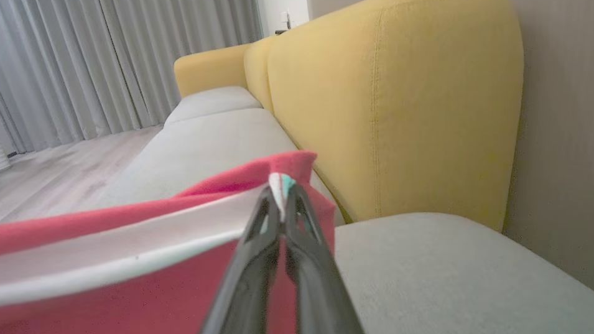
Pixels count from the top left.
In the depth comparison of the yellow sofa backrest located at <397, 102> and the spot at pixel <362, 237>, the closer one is the spot at pixel <362, 237>.
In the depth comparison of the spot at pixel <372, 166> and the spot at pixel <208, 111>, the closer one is the spot at pixel <372, 166>.
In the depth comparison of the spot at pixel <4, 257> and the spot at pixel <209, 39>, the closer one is the spot at pixel <4, 257>.
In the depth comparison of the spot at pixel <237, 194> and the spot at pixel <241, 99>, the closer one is the spot at pixel <237, 194>.
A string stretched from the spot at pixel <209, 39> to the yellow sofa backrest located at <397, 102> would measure 3.225 metres.
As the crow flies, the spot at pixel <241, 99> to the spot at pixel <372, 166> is 1.407 metres.
